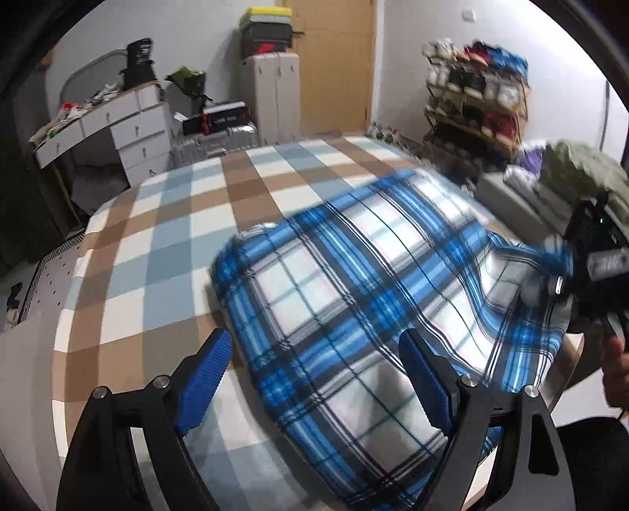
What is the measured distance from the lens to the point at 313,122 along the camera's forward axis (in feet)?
5.72

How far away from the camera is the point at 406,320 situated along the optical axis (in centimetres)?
16.1

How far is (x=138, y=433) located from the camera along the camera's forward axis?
127mm

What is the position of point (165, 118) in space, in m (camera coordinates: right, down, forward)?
(-0.822, -0.827, 0.952)

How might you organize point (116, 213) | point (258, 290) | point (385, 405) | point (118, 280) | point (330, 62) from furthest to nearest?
point (330, 62) → point (116, 213) → point (118, 280) → point (258, 290) → point (385, 405)

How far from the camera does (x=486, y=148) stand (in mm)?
998

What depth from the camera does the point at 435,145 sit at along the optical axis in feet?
4.12

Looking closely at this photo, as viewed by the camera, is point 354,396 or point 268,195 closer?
point 354,396

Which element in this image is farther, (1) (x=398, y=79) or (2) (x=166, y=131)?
(1) (x=398, y=79)

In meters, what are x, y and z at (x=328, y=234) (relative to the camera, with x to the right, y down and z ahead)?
(0.010, -0.028, 0.194)

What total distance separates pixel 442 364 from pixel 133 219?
1.468ft

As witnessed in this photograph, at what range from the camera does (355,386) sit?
13.4 centimetres

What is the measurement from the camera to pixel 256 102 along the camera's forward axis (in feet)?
3.54

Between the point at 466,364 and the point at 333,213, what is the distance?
0.17 meters

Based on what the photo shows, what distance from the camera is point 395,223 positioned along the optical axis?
194mm

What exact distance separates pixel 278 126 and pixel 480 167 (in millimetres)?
1178

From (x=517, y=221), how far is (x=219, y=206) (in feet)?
1.59

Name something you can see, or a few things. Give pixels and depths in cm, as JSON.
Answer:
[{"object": "shirt", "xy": [353, 299], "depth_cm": 16.5}, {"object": "shoe rack", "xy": [475, 94], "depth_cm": 80.7}, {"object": "suitcase", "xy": [271, 103], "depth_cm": 111.6}, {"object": "bed", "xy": [165, 244], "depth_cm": 27.6}]
